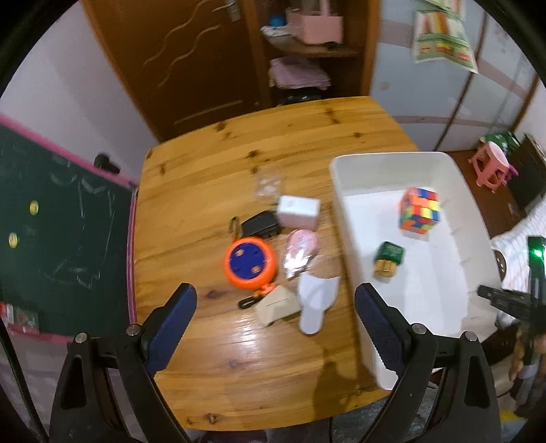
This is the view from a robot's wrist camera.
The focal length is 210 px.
Operator: From the colourful puzzle cube at (419,215), how far is the white box at (299,211) (centimeters)? No need to be exact.
Robot: 19
Operator: Find the distance between the white scoop at (316,302) and the camera. Give it in centimeters. No need to be exact.
Robot: 27
Operator: How far away from the viewer does the wooden table at (212,164) sit (centimeters)? No need to be exact.
Robot: 42
Operator: Give the depth of the colourful puzzle cube at (419,215) relative to the camera. Give it in centimeters. No need to be exact.
Robot: 26
Operator: Estimate the distance between the camera and the white plastic bin at (345,211). Give it in centimeters. No need to be exact.
Robot: 25
